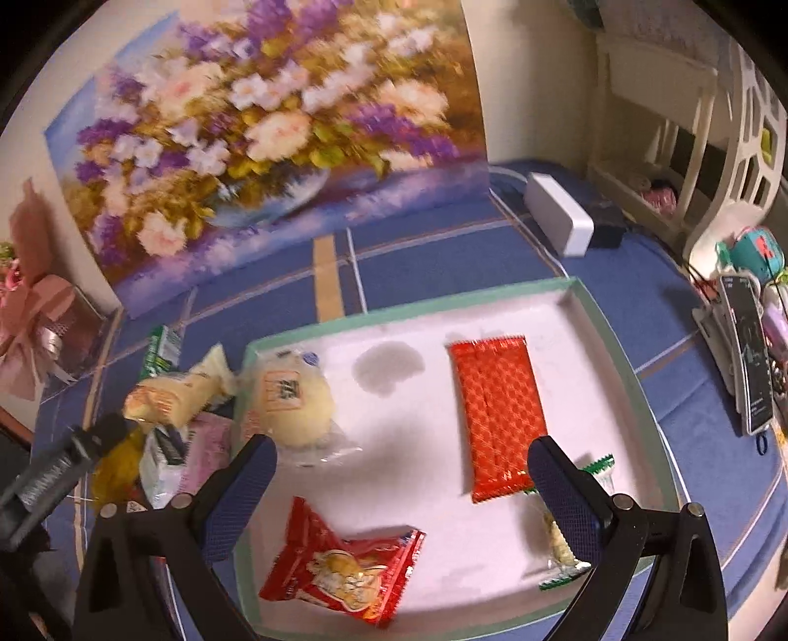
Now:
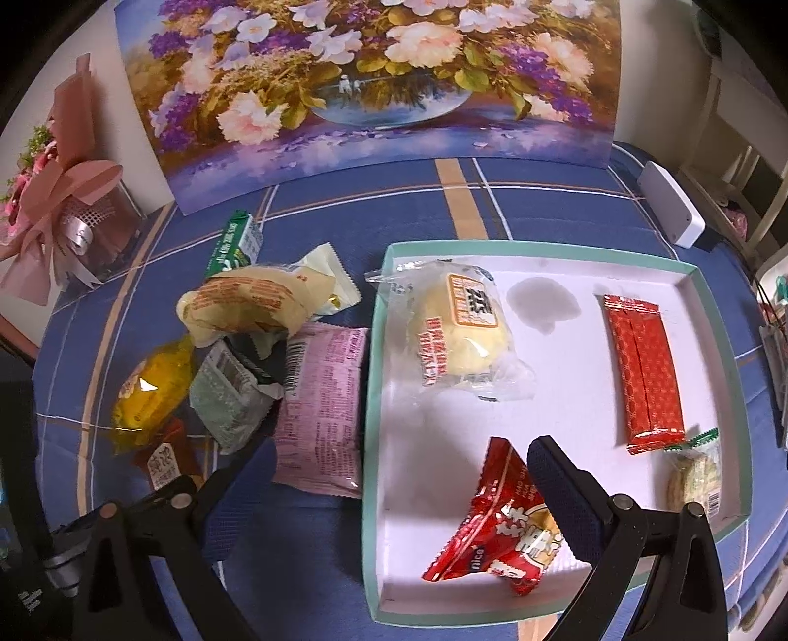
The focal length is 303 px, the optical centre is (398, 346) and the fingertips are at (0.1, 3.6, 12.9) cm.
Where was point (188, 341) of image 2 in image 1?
[138, 430]
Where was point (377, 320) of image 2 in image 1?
[237, 411]
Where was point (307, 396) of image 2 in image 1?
[194, 472]
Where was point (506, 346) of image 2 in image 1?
[325, 418]
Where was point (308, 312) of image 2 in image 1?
[193, 410]
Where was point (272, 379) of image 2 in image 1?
[180, 460]
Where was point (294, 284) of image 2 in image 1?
[182, 390]
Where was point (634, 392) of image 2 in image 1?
[476, 439]
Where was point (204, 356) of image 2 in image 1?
[145, 442]
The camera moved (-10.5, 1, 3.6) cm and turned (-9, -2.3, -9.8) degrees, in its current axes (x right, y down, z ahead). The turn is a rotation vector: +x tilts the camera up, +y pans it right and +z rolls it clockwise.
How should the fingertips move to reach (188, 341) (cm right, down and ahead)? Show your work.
Match in image 1: (138, 430)
Lens distortion: too large to triangulate
Depth ≈ 21.1 cm
Right of the camera ≈ -17.8 cm
Down from the camera ≈ -0.4 cm
From the fingertips = (right, down, depth) − fingertips = (-17.8, -0.4, 21.1) − (0.1, 3.6, 12.9) = (-17.9, -4.0, 8.2) cm
Between the fingers? no
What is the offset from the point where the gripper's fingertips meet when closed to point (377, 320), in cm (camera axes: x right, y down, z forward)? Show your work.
Match in image 1: (237, 411)
Lens distortion: too large to triangulate
Depth ≈ 17.3 cm
Right of the camera = (x − centre x) × depth ÷ focal length = (377 − 398) × 17.3 ÷ 303 = -1.2 cm
Down from the camera = (y − centre y) × depth ÷ focal length = (320 − 346) × 17.3 ÷ 303 = -1.5 cm
From the fingertips = (right, down, depth) − fingertips = (-1.2, -1.5, 17.3) − (0.1, 3.6, 12.9) = (-1.3, -5.1, 4.4) cm
Between the fingers? no
